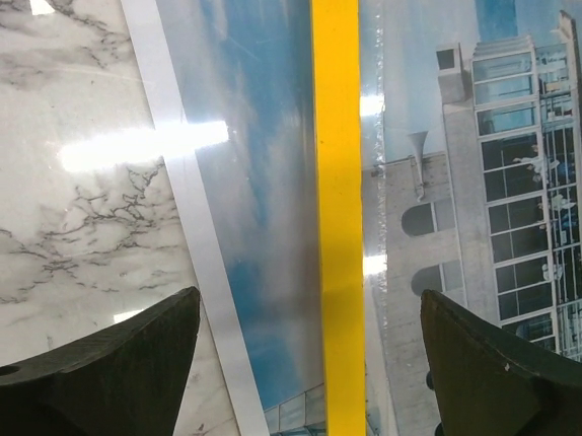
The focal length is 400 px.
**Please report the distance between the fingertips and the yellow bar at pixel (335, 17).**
12.1 centimeters

